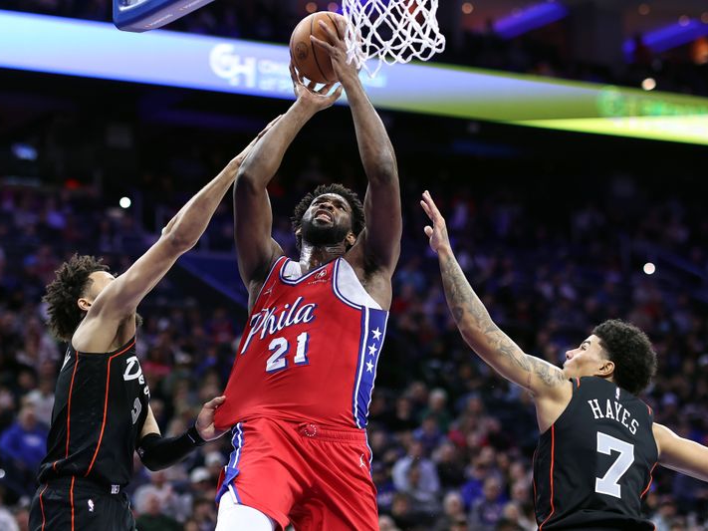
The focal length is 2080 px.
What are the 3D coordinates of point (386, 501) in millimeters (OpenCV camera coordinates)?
(305, 2187, 19265)

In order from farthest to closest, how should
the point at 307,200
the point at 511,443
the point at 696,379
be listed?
the point at 696,379 > the point at 511,443 > the point at 307,200

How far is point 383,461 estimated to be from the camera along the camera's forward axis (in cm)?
2008

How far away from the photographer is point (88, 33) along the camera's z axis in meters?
29.1

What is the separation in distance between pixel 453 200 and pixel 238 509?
110 ft

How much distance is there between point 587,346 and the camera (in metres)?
8.64

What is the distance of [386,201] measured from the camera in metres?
8.18

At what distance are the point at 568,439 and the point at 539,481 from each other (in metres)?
0.21

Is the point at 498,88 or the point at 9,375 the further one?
the point at 498,88

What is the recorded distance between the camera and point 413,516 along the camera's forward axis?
18765 mm

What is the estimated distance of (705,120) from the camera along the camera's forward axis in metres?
38.1

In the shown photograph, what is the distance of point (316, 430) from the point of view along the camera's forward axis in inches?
304

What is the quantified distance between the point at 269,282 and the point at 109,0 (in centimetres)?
2248

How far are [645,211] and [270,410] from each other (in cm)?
3736

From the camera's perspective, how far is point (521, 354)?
320 inches

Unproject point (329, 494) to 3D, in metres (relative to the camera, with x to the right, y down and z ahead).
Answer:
(-0.09, 0.83, 7.54)

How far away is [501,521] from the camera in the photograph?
61.1 ft

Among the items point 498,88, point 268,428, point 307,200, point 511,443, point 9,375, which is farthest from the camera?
point 498,88

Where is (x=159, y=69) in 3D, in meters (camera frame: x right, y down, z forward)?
(-2.83, -2.85, 30.26)

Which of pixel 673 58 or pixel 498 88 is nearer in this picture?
pixel 498 88

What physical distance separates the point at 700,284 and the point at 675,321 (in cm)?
590

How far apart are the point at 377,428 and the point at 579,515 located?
14.0 metres

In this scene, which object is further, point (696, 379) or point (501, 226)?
point (501, 226)
